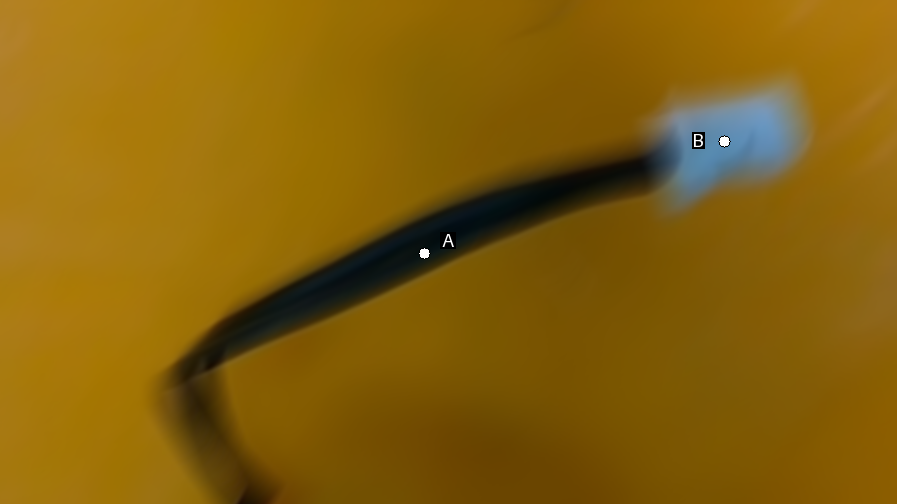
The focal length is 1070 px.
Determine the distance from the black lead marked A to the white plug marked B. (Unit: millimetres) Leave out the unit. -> 31
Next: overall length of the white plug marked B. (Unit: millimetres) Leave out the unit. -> 13
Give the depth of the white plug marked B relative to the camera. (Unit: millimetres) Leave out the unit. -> 102
